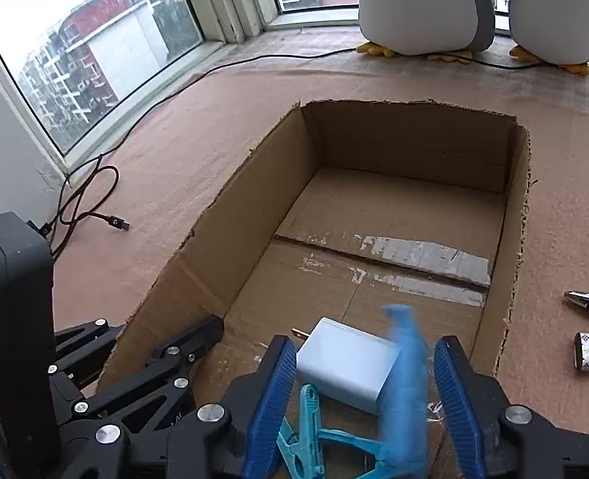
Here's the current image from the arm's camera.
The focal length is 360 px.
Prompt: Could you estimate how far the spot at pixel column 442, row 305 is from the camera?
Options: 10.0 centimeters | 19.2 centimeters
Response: 19.2 centimeters

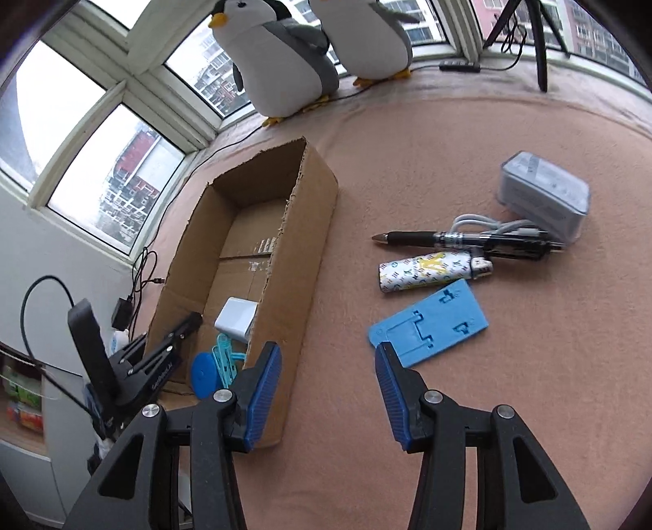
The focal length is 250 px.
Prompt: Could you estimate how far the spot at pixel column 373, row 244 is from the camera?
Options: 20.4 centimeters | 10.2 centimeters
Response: 20.4 centimeters

